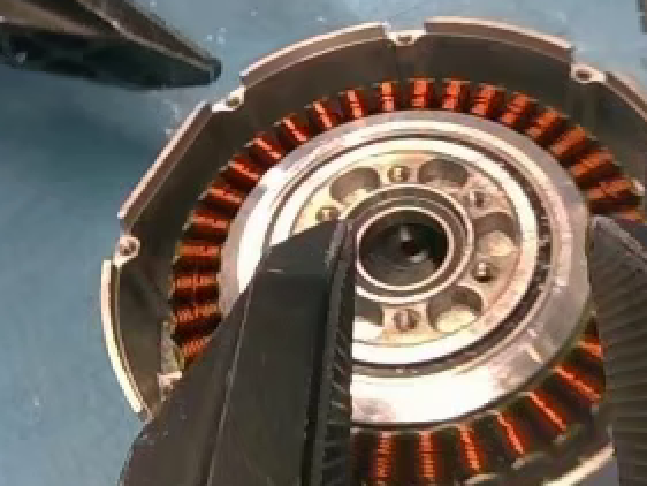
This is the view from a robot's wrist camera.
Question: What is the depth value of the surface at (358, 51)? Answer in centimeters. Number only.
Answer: 16.4

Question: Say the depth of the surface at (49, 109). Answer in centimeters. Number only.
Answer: 22.1

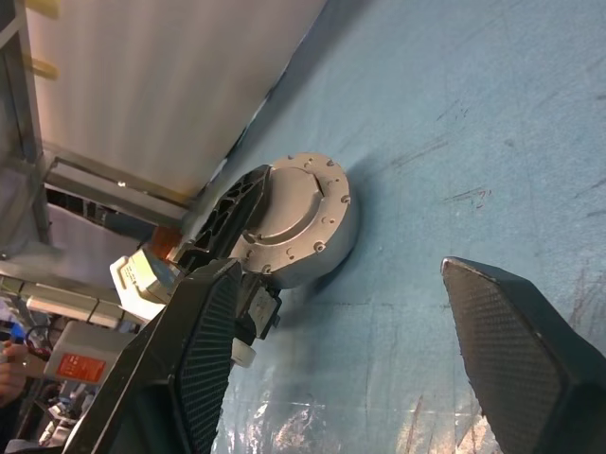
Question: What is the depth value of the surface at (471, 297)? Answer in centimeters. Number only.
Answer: 8.7

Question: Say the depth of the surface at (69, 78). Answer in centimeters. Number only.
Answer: 78.9

